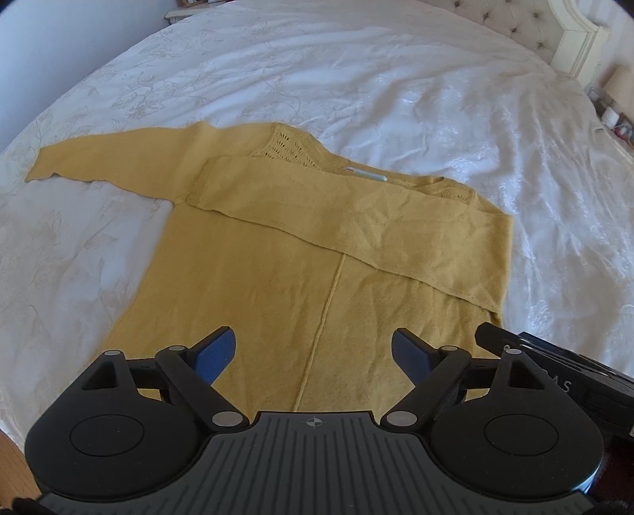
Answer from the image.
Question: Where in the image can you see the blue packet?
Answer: No blue packet in view, so I can't say.

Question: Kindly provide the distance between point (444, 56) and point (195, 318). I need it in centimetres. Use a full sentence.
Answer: The vector from point (444, 56) to point (195, 318) has a length of 89.7 cm.

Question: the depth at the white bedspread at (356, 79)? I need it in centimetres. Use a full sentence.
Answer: From the viewpoint of this photo, the white bedspread at (356, 79) is 50.3 cm away.

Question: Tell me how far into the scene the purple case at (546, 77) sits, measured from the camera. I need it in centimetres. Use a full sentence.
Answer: I don't see the purple case anywhere in the frame.

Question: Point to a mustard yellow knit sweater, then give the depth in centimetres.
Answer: (277, 273), 29.7 cm

